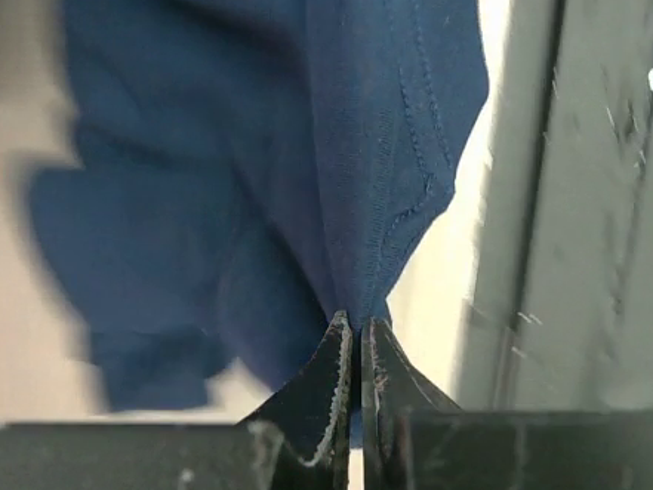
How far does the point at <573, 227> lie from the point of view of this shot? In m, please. 0.338
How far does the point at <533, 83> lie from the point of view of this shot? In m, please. 0.336
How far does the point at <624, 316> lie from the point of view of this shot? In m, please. 0.338
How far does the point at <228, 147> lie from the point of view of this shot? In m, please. 0.320
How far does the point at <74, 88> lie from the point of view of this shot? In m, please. 0.331
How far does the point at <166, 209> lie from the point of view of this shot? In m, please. 0.330
